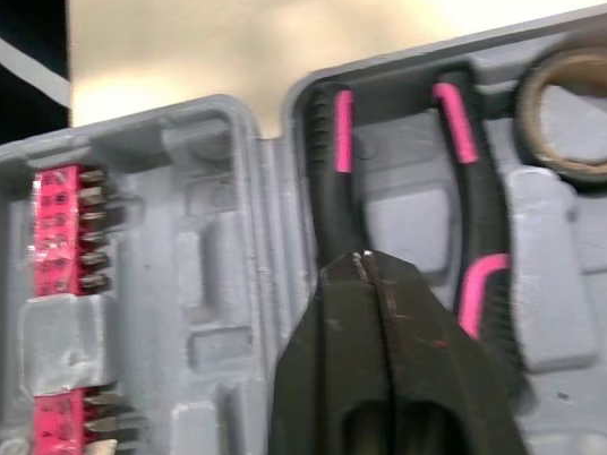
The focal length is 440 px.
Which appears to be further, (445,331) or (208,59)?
(208,59)

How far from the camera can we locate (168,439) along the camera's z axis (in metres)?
0.14

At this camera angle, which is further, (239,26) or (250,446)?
(239,26)

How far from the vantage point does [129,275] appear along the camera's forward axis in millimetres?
160

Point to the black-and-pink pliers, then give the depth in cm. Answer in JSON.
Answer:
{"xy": [331, 173], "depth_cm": 13.5}

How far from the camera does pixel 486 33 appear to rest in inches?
5.20

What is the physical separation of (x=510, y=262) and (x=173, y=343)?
10.8 cm

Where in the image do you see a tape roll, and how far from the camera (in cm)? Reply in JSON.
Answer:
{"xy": [595, 113], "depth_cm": 12.8}

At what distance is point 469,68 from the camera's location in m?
0.14

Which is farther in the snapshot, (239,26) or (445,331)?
(239,26)

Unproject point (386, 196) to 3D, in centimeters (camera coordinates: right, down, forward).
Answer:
(2.7, -1.0, 14.3)

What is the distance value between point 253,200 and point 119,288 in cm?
6.0

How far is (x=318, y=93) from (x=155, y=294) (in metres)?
0.09

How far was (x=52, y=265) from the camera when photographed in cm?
15.7

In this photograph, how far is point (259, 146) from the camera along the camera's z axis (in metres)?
0.14

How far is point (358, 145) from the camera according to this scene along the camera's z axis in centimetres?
15.0

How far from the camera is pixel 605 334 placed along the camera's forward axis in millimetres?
116

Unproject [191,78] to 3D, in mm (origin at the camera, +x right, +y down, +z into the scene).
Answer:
(-44, -59, 179)

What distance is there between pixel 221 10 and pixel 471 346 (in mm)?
171
